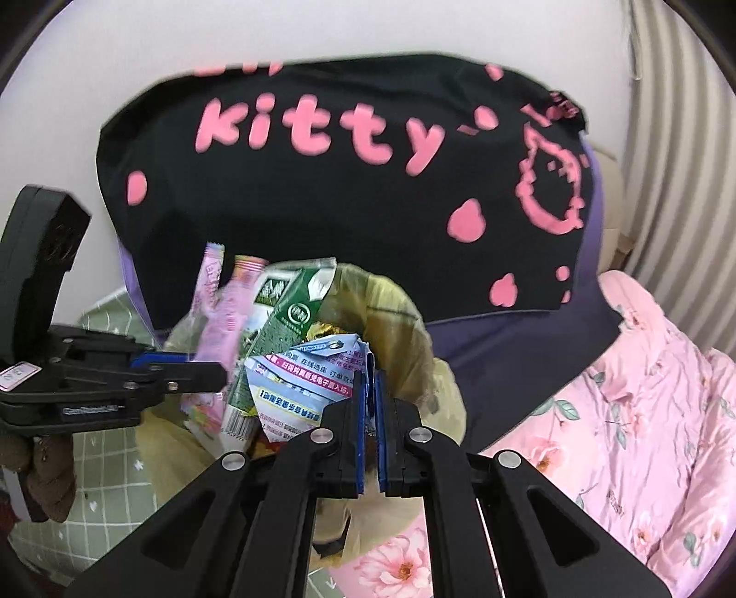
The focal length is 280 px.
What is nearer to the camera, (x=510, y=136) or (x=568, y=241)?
(x=510, y=136)

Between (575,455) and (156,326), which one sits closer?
(156,326)

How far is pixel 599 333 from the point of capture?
0.549m

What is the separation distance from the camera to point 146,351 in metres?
0.140

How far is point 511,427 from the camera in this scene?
40.0 centimetres

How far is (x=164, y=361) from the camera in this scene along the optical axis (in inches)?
5.42

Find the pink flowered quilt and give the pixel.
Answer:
(643,414)

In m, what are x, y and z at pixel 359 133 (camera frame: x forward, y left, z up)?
(0.259, 0.010, 0.186)

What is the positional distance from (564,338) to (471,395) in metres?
0.301

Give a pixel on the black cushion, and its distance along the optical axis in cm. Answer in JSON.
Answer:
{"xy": [345, 207], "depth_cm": 28.0}

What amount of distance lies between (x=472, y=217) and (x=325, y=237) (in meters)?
0.221

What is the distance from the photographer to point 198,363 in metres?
0.141

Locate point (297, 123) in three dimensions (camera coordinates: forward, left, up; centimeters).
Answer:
(24.1, 7.3, 19.2)

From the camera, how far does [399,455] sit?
72mm

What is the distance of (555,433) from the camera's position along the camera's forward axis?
38.8cm

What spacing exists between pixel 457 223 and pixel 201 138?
13.17 inches

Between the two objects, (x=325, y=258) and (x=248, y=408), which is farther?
(x=325, y=258)

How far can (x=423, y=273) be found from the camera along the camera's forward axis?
0.382m

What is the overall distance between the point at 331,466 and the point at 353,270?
18.8cm
